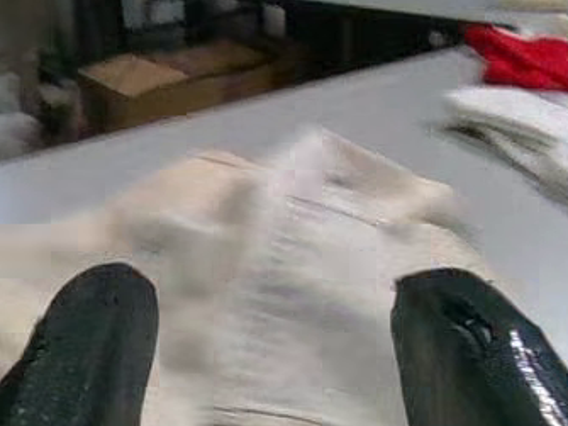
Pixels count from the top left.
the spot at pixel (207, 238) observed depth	0.322 meters
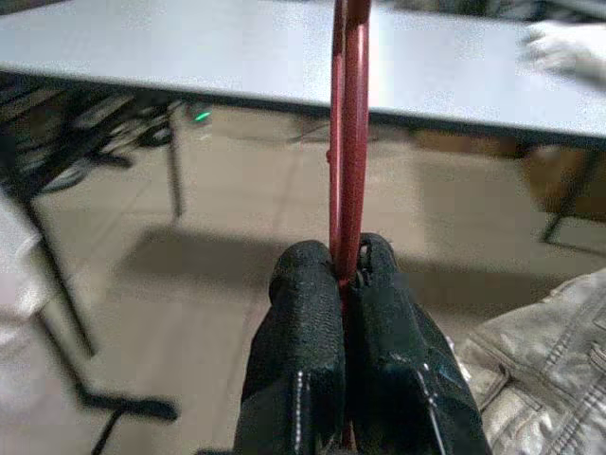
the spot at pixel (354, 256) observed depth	0.077 meters
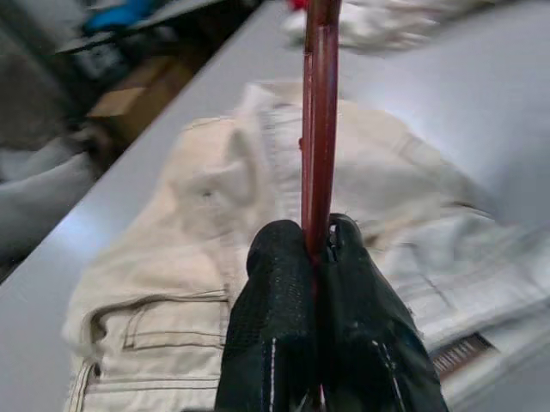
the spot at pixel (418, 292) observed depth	0.231 meters
